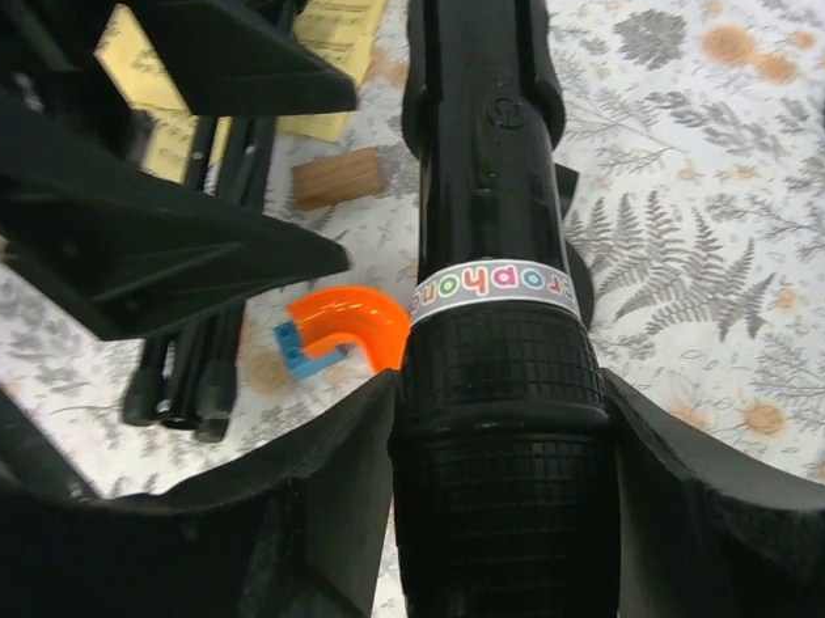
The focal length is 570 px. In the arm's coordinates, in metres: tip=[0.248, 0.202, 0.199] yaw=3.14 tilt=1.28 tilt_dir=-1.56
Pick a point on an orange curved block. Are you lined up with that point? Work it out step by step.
Orange curved block: pixel (343, 316)
Going straight down, the gripper lands at: (494, 379)
Gap right in the picture ≈ -0.097 m
Gap up in the picture ≈ 0.085 m
Picture right, in the arm's axes = (cos(yaw), sin(yaw)) = (cos(3.14), sin(3.14)) = (-1.000, 0.002)
Picture up, in the arm's axes = (-sin(yaw), cos(yaw)) = (-0.002, -1.000)
Move = gap right × picture right + gap up × picture up = -0.097 × (-1.000, 0.002) + 0.085 × (-0.002, -1.000) = (0.097, -0.085) m
New position = tip + move = (0.248, 0.202) + (0.097, -0.085) = (0.345, 0.117) m
Length of the move = √(0.097² + (-0.085)²) = 0.129 m
Lined up (within 0.02 m)? 0.129 ≥ 0.02, so no
